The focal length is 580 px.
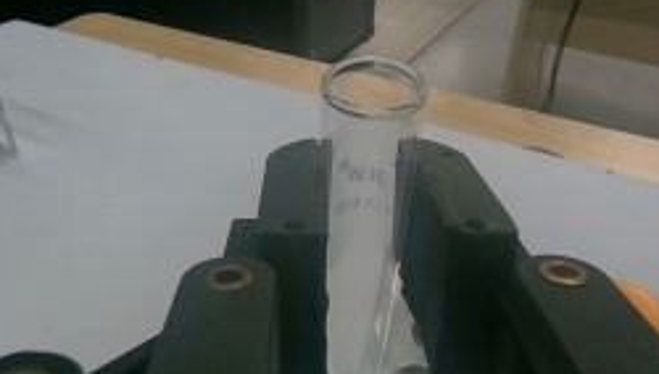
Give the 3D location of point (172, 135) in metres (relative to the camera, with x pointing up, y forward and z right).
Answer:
(0.039, 0.430, -0.118)

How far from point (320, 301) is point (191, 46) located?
1.903 ft

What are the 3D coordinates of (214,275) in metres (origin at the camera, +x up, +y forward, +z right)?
(-0.011, 0.072, -0.015)

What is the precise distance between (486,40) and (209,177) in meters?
2.202

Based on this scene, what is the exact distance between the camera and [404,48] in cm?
228.7

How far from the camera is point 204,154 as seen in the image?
0.412m

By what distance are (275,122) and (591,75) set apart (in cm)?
192.2

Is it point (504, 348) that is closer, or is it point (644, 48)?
point (504, 348)

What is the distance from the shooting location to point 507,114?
1.651ft

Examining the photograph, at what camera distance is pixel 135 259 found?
0.322m

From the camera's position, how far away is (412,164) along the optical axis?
0.278 ft

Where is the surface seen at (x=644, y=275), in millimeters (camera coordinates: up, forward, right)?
(-49, 320, 176)

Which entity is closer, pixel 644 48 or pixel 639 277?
pixel 639 277

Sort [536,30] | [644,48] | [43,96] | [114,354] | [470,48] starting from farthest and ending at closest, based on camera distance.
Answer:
1. [470,48]
2. [536,30]
3. [644,48]
4. [43,96]
5. [114,354]

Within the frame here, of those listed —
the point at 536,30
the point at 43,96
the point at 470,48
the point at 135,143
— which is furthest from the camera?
the point at 470,48

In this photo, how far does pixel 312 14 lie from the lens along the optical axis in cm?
171.4

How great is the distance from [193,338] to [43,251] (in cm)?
30.5

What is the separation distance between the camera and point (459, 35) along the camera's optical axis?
2428 mm

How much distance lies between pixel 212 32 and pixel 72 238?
1.281 meters

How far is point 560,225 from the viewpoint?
354 mm

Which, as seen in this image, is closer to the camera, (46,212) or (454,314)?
(454,314)

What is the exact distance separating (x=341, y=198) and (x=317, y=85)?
0.467m

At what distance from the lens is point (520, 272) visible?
0.241 ft
